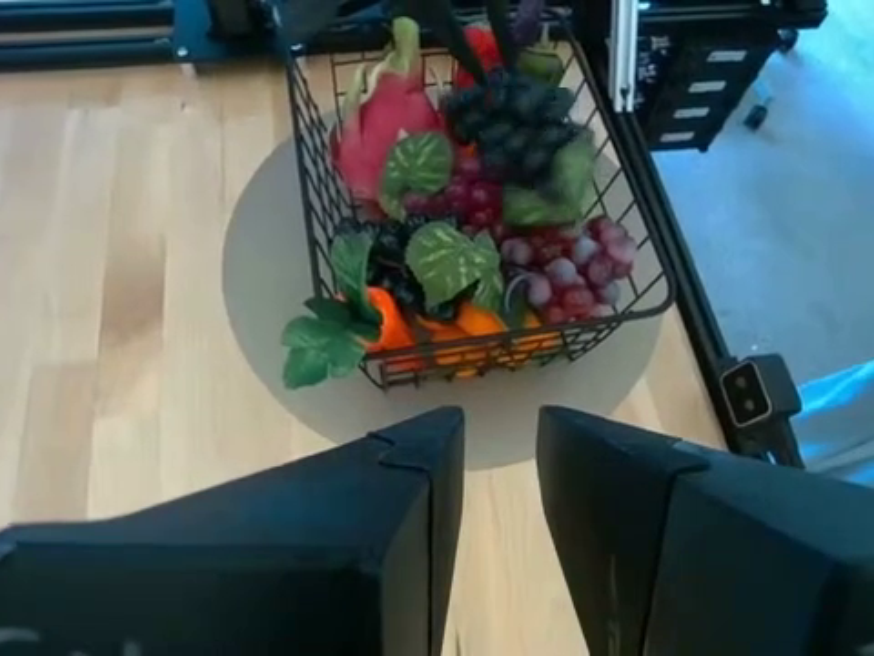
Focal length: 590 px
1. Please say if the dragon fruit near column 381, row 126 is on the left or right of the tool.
Left
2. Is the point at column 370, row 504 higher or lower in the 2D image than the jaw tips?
Lower
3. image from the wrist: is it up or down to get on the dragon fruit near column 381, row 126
Up
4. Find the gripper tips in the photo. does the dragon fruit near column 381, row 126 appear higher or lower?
Higher
